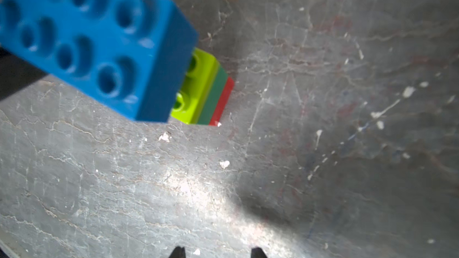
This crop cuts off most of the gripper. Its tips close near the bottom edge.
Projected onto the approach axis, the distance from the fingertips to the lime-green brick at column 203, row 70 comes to 3 cm.
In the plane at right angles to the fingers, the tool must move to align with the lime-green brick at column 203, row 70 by 1 cm to the left and 8 cm up.
